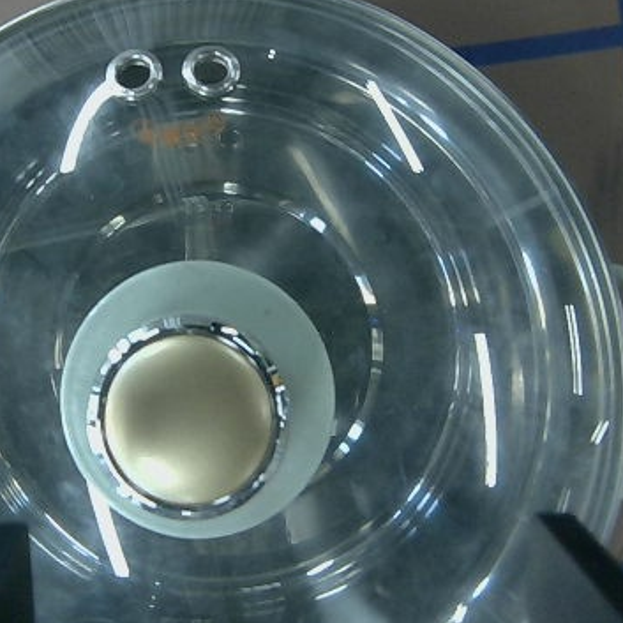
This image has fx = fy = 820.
Give the two-axis move, ignoring depth, that centers the gripper on the pot at pixel x=210, y=285. (Unit: cm) Answer in JSON. Use signs: + is left and up.
Answer:
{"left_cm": 1.3, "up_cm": 4.2}
What is the forward (approach-axis) distance from the jaw tips to the pot at pixel x=210, y=285? (Unit: cm) Answer in JSON.
Answer:
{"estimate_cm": 4.6}
